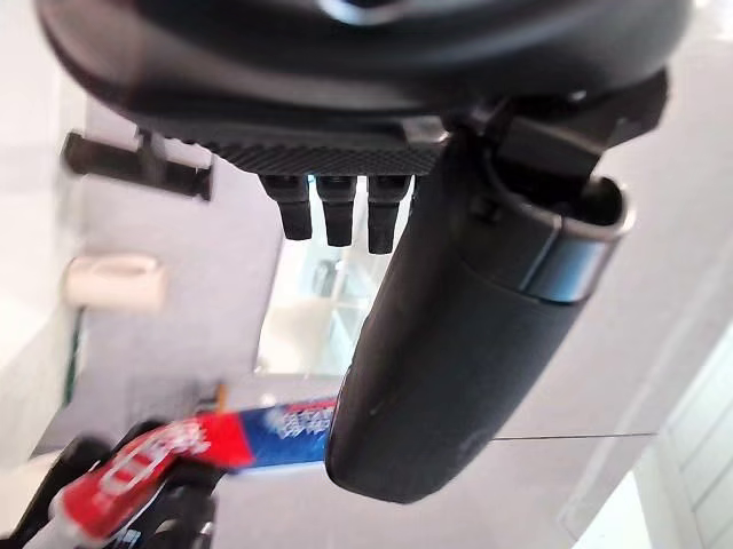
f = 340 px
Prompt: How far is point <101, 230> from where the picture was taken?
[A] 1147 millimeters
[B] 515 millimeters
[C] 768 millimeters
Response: B

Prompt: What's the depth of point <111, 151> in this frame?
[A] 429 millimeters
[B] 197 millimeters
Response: A

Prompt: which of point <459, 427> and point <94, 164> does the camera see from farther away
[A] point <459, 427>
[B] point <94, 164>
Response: B

